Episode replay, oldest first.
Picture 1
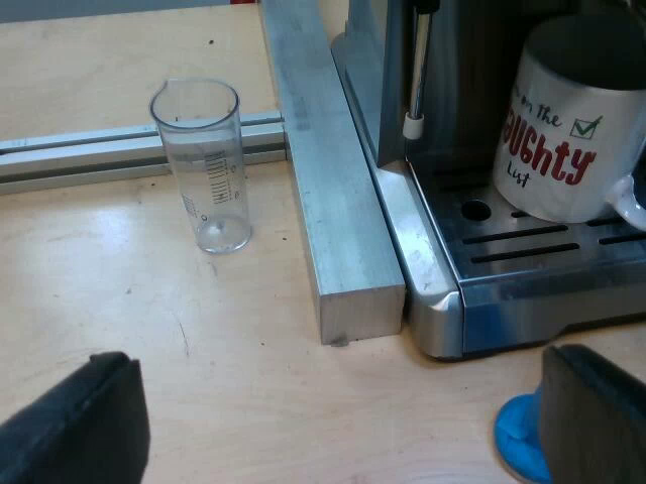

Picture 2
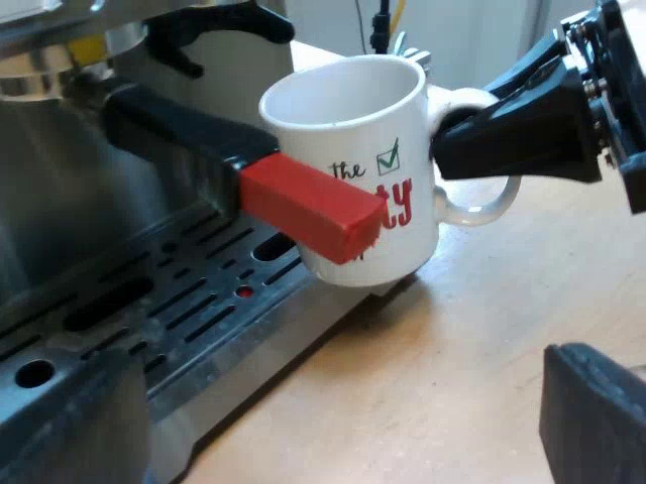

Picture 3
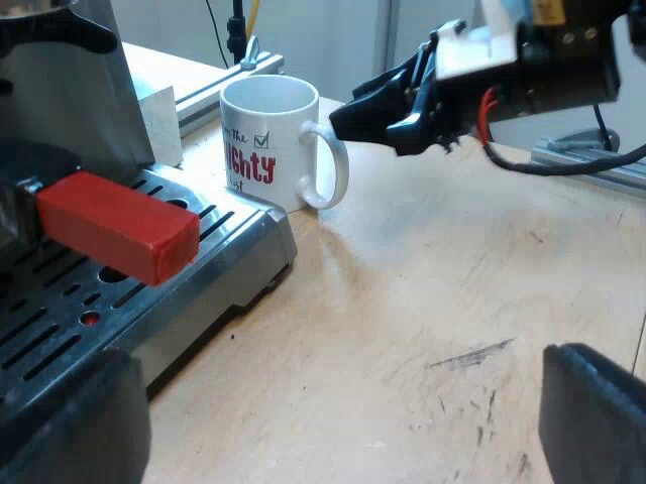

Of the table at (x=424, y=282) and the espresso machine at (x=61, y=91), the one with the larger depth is the table.
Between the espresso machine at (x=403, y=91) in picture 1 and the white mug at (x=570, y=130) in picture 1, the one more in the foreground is the white mug.
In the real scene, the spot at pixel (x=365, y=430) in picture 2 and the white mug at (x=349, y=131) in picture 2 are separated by 0.18 metres, point to point.
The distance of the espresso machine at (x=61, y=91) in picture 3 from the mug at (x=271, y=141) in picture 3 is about 0.15 metres.
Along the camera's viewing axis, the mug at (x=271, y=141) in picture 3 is 0.48 metres out.
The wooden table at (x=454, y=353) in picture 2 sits 0.40 metres from the camera.
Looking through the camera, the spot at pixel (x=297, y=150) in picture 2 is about 0.28 metres away.
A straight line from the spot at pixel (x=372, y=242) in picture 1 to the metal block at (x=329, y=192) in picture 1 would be 0.05 metres long.
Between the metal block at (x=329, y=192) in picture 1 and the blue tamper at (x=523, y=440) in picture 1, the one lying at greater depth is the metal block.
